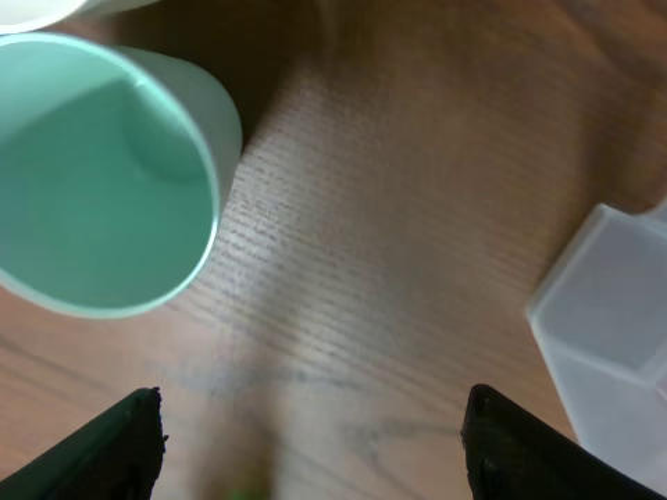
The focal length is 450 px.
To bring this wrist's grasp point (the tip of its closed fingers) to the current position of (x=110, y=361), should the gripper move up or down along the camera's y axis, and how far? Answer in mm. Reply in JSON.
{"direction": "down", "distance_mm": 28}

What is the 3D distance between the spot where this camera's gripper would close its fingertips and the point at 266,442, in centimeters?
19.0

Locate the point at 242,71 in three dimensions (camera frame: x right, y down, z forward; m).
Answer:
(-0.037, -0.071, 0.178)

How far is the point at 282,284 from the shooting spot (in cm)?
21.8

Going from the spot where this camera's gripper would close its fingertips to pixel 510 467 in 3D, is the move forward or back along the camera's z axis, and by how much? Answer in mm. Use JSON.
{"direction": "back", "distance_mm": 30}

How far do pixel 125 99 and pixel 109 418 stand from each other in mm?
145

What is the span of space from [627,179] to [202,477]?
11.07 inches

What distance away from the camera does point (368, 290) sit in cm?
21.9

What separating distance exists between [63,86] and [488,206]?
0.557ft

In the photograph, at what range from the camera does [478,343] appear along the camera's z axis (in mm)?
231

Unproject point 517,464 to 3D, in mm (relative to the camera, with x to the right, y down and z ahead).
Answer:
(26, 30, 65)

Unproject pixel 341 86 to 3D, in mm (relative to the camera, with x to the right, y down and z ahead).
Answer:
(3, -65, 180)

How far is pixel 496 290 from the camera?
21.8 cm

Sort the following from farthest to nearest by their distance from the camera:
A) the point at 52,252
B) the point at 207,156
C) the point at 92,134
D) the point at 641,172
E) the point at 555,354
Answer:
the point at 555,354 > the point at 641,172 > the point at 92,134 > the point at 52,252 > the point at 207,156

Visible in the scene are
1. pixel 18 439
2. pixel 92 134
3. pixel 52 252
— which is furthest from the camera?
pixel 18 439

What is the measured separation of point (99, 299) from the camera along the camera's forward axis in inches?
4.98

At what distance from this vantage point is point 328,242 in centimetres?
20.9

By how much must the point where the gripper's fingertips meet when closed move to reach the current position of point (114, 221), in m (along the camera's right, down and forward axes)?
(-0.072, -0.044, 0.063)

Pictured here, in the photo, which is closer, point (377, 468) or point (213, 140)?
point (213, 140)

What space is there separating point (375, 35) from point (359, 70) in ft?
0.04

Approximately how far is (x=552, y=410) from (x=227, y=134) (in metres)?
0.22

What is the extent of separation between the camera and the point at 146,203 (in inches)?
6.98

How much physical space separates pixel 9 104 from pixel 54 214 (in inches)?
1.41

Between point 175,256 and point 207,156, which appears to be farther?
point 175,256

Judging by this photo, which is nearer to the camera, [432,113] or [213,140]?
[213,140]

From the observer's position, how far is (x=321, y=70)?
178 millimetres

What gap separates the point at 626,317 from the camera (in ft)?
0.73
